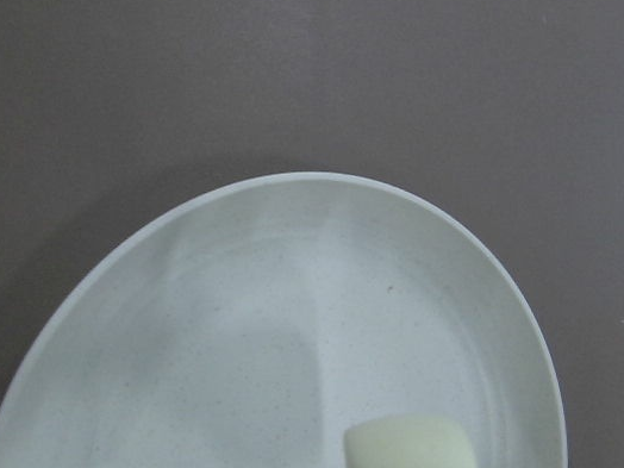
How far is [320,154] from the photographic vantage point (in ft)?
0.724

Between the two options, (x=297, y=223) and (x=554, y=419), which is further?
(x=554, y=419)

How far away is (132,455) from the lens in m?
0.186

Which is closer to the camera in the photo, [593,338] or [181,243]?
[181,243]

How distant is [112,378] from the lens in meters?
0.184

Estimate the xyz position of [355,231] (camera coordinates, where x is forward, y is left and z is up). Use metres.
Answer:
(0.215, -0.017, 0.001)

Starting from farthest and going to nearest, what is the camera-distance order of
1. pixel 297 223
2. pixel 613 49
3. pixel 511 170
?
pixel 613 49, pixel 511 170, pixel 297 223

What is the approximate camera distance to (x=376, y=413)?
0.221m

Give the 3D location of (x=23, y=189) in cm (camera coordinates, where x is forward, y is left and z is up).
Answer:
(18.2, 9.4, 1.4)

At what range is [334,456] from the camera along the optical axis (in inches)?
8.35

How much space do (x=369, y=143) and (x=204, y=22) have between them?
0.079m

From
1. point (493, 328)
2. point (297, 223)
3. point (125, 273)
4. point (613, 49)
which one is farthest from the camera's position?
point (613, 49)

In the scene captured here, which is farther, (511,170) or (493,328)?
(511,170)

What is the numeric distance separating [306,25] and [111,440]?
0.169 meters

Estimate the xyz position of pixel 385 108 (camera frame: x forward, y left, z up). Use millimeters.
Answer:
(233, -31, 53)

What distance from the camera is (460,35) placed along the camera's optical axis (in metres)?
0.252

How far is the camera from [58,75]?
19.0 cm

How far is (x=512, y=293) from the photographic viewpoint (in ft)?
0.758

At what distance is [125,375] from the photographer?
187 mm

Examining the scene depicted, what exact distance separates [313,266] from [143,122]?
81mm

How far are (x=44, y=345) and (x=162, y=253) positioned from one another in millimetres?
45

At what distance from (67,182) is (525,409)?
0.201 metres

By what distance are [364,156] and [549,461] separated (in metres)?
0.151
